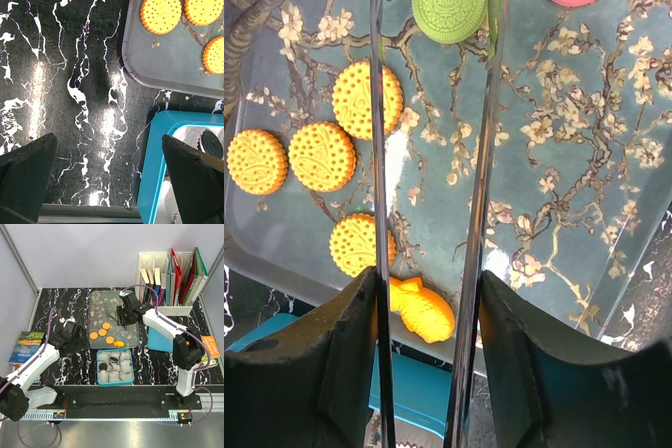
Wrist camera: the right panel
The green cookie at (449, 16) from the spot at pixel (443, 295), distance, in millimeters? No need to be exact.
181 mm.

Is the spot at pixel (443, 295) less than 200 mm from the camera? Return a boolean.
False

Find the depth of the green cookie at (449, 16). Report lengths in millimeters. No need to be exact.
217 mm.

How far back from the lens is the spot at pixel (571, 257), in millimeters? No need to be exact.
242 mm.

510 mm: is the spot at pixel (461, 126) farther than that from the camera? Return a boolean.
False

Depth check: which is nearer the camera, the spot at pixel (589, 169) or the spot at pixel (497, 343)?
The spot at pixel (497, 343).

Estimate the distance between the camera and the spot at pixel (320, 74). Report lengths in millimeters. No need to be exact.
246 mm.

